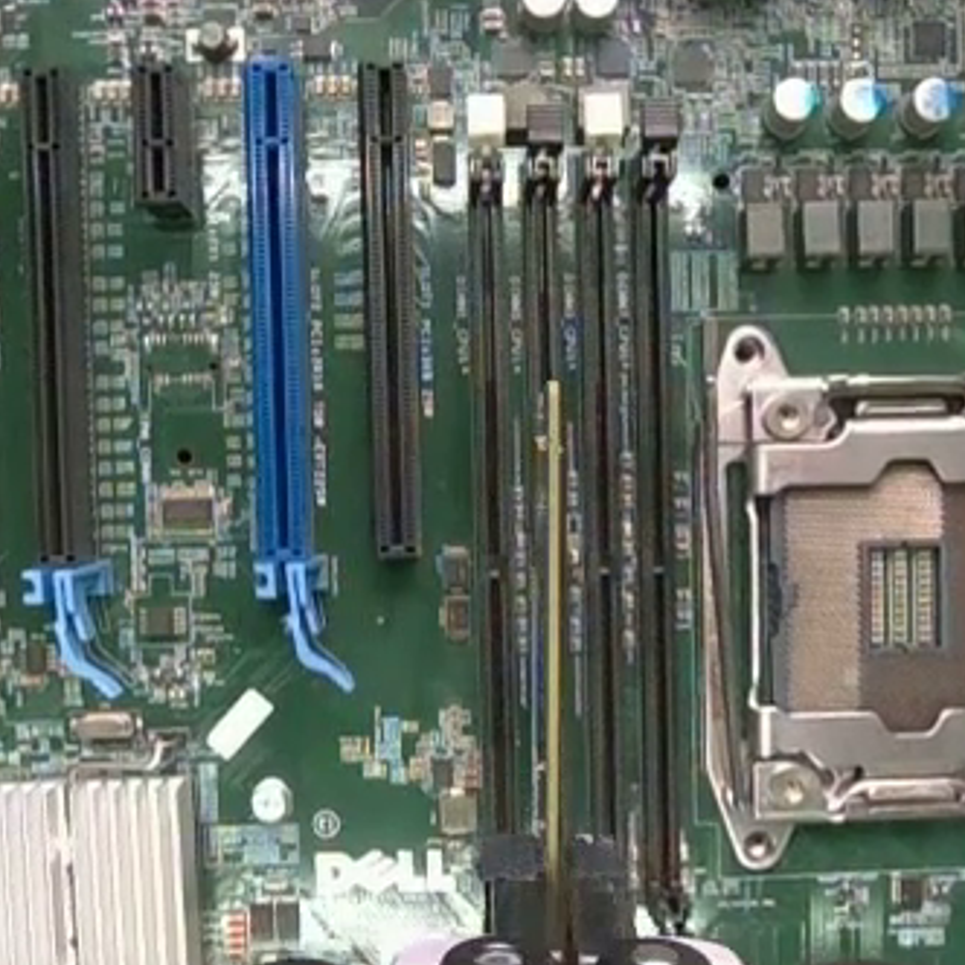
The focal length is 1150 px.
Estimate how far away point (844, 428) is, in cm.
21.4
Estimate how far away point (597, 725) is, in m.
0.22
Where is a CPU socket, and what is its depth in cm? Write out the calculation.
Location: (899, 524)
Opposite edges: (897, 379), (906, 817)
Apparent size = sqrt((906 - 897)**2 + (817 - 379)**2) = 438 px
Actual size ~ 8.3 cm
Depth = focal length * actual size / apparent size = 1150 * 8.3 / 438 = 21.8 cm
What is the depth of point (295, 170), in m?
0.21
